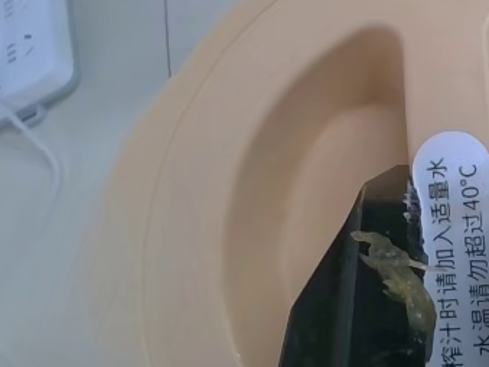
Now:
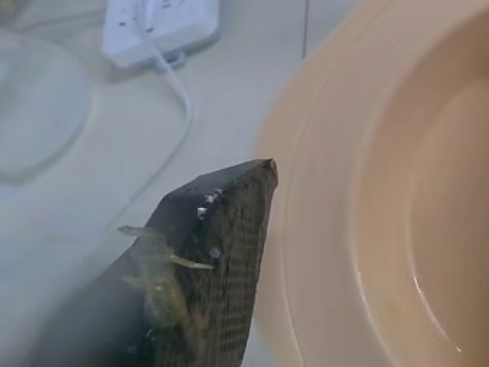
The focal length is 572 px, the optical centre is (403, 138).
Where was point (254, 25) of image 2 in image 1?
[113, 66]
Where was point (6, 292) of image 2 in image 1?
out of view
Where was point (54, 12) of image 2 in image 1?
out of view
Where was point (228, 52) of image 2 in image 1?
[89, 100]
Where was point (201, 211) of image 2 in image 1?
on the gripper
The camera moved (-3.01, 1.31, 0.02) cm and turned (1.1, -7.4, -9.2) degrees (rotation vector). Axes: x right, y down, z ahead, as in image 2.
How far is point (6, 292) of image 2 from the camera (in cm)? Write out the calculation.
In image 1: out of view, so can't triangulate
Depth ≈ 36.7 cm
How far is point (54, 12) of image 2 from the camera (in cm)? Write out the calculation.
In image 1: out of view, so can't triangulate
Depth ≈ 47.4 cm
